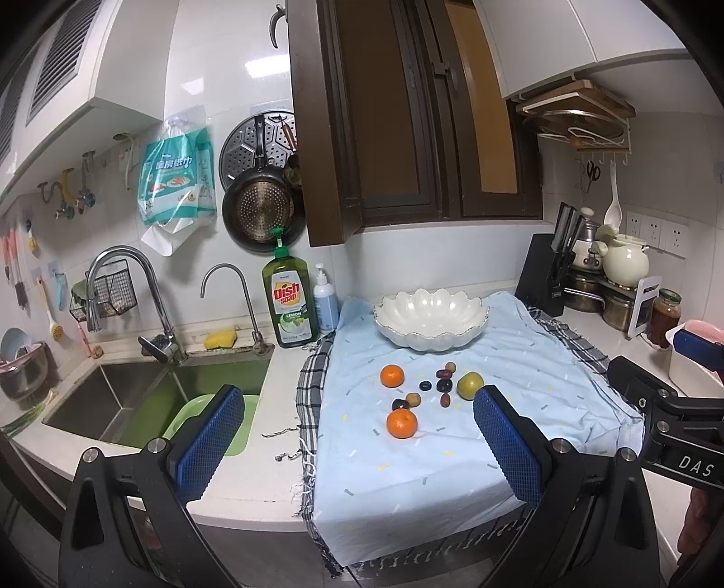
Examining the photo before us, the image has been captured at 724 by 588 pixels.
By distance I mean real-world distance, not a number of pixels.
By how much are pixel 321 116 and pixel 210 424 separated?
1.484ft

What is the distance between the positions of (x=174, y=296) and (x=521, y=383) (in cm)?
93.3

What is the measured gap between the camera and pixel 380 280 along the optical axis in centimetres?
78.1

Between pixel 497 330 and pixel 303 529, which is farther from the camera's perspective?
pixel 497 330

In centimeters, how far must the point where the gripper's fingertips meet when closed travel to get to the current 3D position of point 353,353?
50.3

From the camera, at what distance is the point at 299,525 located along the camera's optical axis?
265mm

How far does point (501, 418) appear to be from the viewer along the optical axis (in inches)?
3.43

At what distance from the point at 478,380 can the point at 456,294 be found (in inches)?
13.99

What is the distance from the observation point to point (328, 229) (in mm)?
443

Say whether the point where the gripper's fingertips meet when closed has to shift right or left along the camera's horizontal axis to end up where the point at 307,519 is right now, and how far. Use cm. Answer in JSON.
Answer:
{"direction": "left", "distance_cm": 6.3}

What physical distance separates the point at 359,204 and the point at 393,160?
0.257 metres

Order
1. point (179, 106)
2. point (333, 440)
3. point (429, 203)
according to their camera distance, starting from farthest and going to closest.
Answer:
point (429, 203) → point (179, 106) → point (333, 440)

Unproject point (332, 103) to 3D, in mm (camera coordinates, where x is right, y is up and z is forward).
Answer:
(-47, 361, 396)

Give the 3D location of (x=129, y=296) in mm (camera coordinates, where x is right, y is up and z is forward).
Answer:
(-752, 36, 682)

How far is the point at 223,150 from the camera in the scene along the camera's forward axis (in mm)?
589

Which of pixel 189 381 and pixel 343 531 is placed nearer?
pixel 343 531

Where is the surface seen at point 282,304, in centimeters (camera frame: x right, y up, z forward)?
(-18.3, 0.7, 64.6)

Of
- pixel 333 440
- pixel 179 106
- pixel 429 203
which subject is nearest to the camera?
pixel 333 440

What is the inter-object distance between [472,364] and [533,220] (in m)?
0.625

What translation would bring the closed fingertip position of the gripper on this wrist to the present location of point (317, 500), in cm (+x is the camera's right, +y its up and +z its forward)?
(-5.2, -21.0, 15.9)

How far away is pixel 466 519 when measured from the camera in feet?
0.983

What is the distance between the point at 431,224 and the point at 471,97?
0.490m

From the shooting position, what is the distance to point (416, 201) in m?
0.857

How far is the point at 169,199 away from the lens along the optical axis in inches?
21.73

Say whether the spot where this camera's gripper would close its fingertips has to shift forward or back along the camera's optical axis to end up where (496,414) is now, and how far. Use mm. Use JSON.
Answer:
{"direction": "back", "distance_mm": 39}

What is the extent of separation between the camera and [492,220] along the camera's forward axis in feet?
2.621
